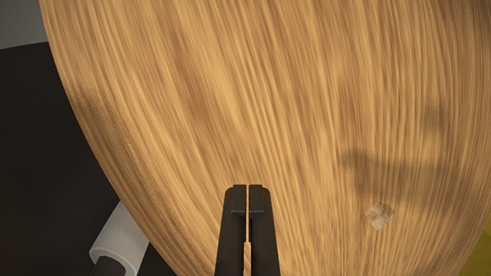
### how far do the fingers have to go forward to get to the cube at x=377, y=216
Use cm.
10.3 centimetres

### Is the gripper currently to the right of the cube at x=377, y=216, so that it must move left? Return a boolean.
false

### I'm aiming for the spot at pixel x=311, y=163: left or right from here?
right

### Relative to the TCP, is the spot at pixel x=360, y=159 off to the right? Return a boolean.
true

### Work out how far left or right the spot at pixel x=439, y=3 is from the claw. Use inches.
right: 8.7 inches

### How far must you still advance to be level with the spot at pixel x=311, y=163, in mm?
121 millimetres

